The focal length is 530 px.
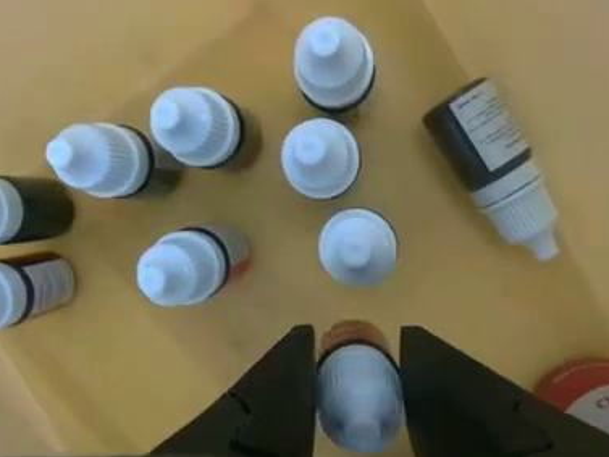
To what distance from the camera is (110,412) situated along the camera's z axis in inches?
6.57

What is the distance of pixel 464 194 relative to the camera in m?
0.148

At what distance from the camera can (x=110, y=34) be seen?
15.8cm

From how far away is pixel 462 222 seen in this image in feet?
0.486

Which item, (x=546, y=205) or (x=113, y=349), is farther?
(x=113, y=349)

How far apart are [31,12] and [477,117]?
0.134 m

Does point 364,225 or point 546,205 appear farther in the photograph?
point 546,205

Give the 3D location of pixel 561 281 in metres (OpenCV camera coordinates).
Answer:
(0.072, 0.015, 0.146)

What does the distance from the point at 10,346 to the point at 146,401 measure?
0.161 ft

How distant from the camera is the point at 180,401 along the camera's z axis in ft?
0.536

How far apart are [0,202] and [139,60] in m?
0.057

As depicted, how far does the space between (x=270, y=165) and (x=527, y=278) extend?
0.080 meters

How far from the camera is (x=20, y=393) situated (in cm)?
17.1

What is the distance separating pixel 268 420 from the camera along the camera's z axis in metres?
0.065

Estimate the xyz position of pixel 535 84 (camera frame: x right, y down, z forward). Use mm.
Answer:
(62, -39, 143)

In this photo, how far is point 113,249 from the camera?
0.534 feet
